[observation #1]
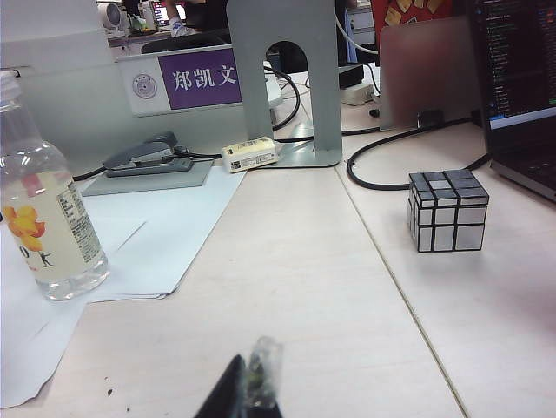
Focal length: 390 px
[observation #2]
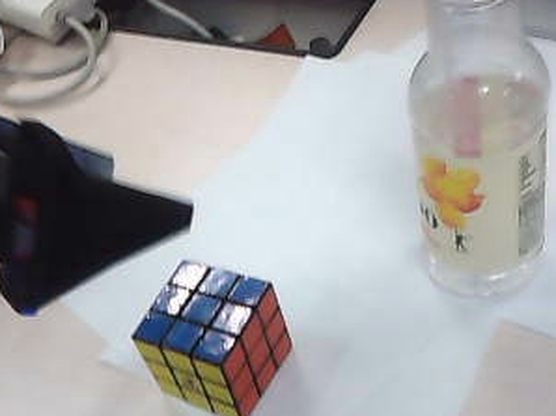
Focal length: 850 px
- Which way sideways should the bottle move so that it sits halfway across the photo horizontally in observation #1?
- right
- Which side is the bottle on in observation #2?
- right
